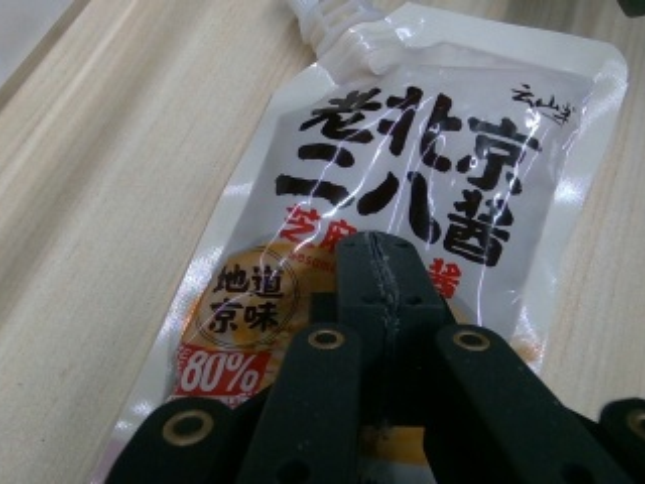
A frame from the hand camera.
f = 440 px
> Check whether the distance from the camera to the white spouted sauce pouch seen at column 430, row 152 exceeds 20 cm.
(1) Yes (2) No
2
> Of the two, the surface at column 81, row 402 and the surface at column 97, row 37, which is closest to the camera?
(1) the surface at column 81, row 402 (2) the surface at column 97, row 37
1
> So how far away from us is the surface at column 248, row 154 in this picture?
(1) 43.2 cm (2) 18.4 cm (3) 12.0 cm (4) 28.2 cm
3
